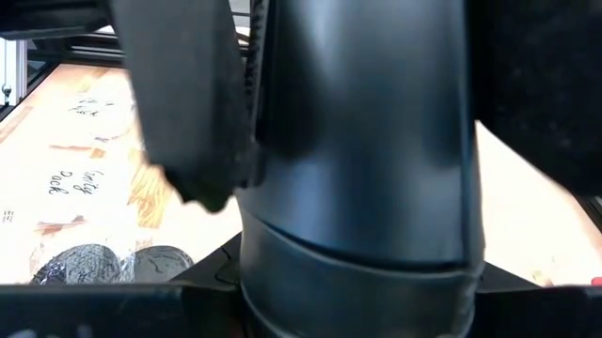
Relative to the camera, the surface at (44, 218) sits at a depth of 0.286m.
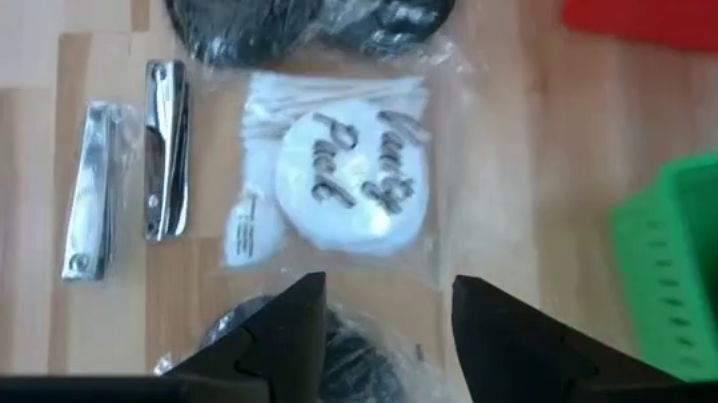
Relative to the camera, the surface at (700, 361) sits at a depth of 0.142m.
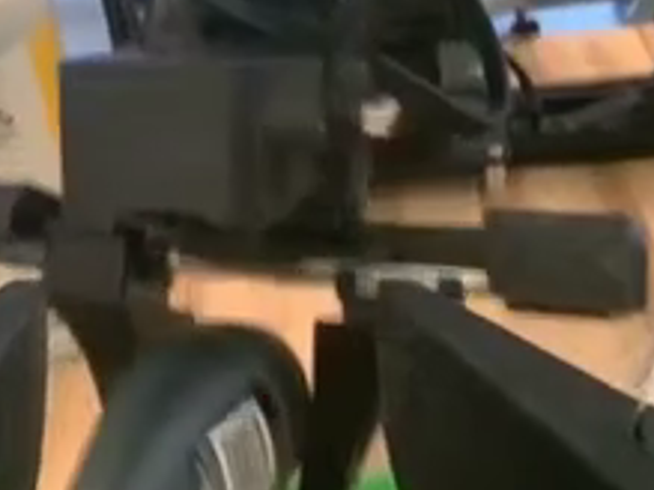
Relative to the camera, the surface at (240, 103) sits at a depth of 0.186m.
